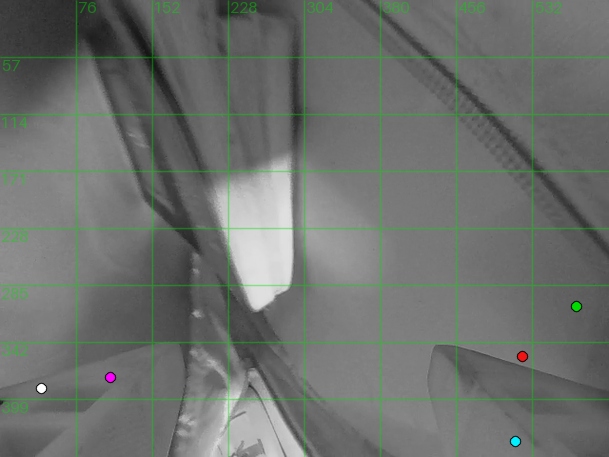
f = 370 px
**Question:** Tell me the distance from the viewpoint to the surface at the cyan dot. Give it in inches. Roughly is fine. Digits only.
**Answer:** 2

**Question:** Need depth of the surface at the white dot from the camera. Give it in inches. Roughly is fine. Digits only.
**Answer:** 3

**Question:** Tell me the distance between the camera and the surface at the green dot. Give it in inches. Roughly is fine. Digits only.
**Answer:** 4

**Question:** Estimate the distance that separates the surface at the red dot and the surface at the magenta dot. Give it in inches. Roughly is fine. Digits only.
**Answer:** 5

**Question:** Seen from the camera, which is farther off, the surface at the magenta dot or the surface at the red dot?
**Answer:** surface at the red dot

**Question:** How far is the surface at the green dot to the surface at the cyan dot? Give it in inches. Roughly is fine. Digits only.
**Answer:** 3

